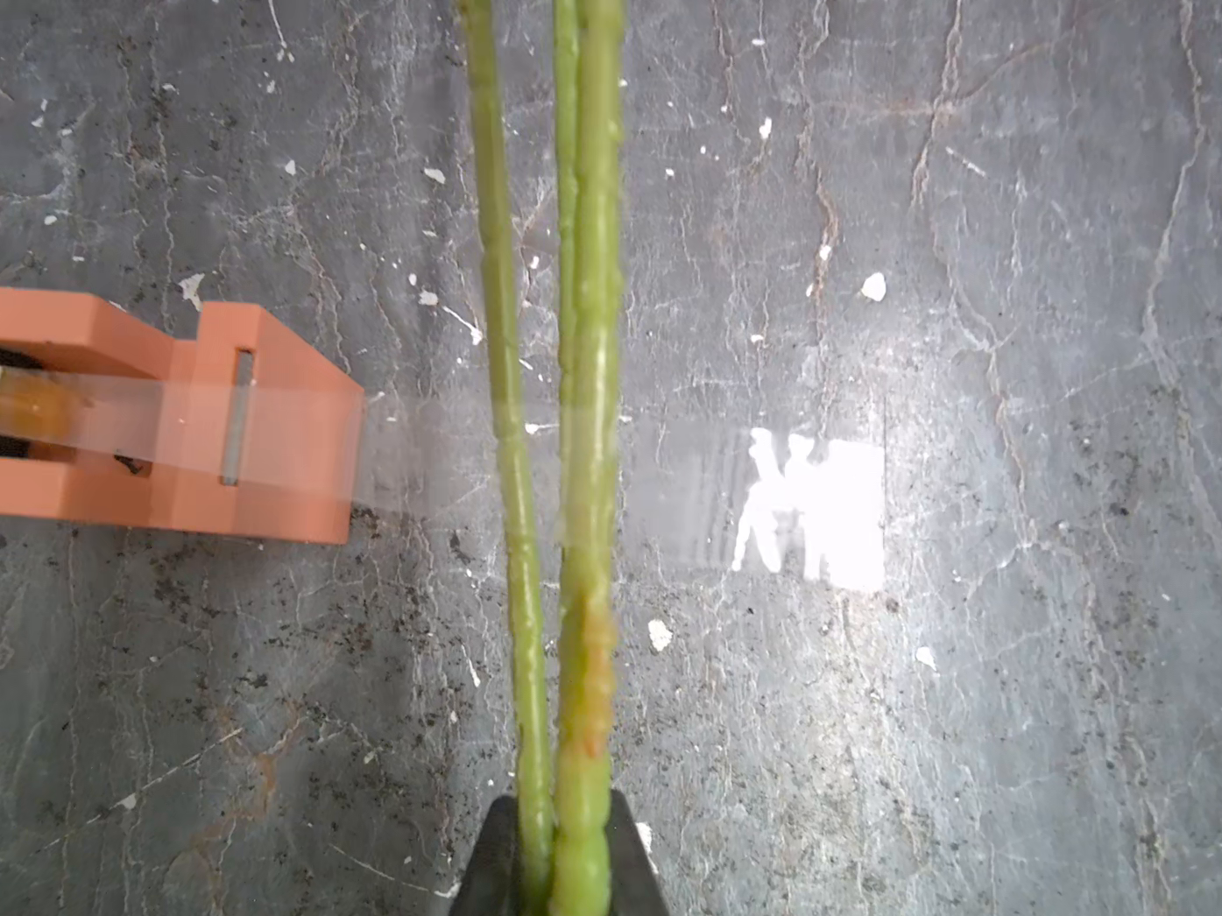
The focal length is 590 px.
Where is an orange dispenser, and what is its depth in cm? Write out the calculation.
Position in the image: (248, 472)
Edge pixels: (29, 515), (49, 291)
Apparent size = sqrt((49 - 29)^2 + (515 - 291)^2) = 225 px
Physical size ≈ 4.3 cm
Distance = focal length * physical size / apparent size = 590 * 4.3 / 225 = 11.3 cm
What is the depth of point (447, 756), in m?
0.161
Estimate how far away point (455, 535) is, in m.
0.167
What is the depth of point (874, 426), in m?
0.166
